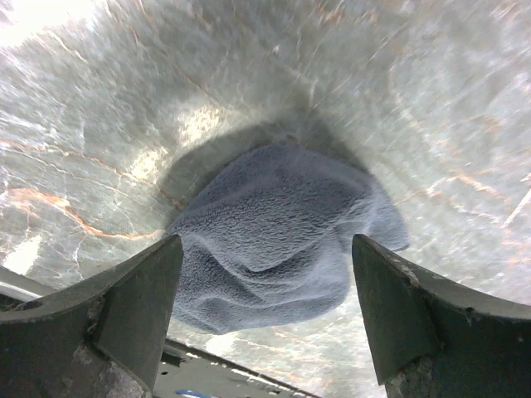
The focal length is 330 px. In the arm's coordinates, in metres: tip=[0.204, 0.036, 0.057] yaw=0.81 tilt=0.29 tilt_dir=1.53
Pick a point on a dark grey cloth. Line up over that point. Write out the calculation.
Dark grey cloth: pixel (283, 236)
Going straight down, the gripper lands at: (259, 219)
Error right in the image ≈ 0.012 m
Error up in the image ≈ -0.009 m
Image right, in the arm's axes = (cos(yaw), sin(yaw)) = (cos(0.81), sin(0.81)) = (0.689, 0.724)
Image up, in the arm's axes = (-sin(yaw), cos(yaw)) = (-0.724, 0.689)
Move = error right * image right + error up * image up = 0.012 * (0.689, 0.724) + (-0.009) * (-0.724, 0.689) = (0.015, 0.002) m
Target = tip + move = (0.204, 0.036) + (0.015, 0.002) = (0.219, 0.038) m
Length of the move = sqrt(0.015^2 + 0.002^2) = 0.015 m
Lined up before moving (within 0.02 m)? 0.015 < 0.02, so yes
